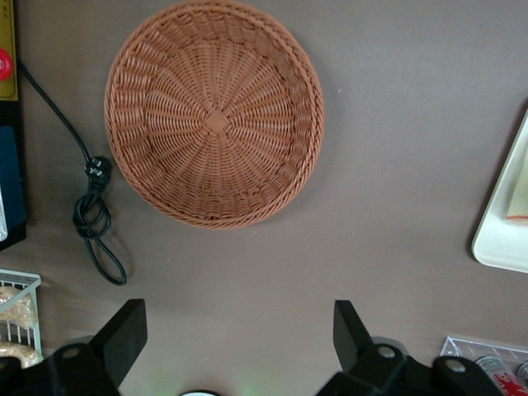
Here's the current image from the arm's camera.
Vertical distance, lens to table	0.474 m
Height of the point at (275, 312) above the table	0.000 m
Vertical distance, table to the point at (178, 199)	0.030 m
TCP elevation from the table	0.336 m
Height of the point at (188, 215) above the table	0.049 m
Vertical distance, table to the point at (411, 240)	0.000 m
